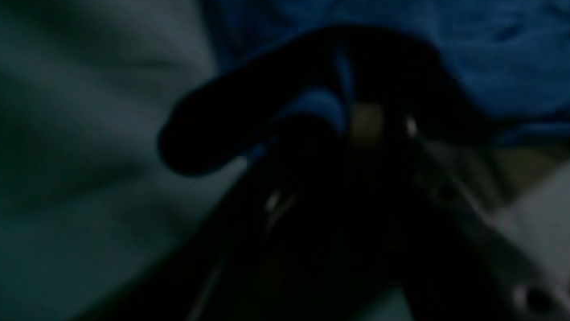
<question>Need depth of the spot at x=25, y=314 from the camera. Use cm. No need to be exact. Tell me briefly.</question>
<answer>14 centimetres from the camera.</answer>
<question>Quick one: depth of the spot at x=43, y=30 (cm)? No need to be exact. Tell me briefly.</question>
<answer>Its depth is about 17 centimetres.</answer>
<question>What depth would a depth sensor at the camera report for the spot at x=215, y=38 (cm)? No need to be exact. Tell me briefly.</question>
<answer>Approximately 20 centimetres.</answer>
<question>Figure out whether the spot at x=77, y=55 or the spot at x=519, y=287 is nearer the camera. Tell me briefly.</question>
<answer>That's the spot at x=519, y=287.</answer>
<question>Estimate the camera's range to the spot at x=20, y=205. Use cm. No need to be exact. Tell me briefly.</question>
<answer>Depth: 15 centimetres.</answer>
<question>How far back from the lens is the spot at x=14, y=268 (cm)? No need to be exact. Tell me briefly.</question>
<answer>About 15 centimetres.</answer>
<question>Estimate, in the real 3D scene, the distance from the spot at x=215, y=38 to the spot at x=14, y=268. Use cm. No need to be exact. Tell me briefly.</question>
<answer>About 11 centimetres.</answer>
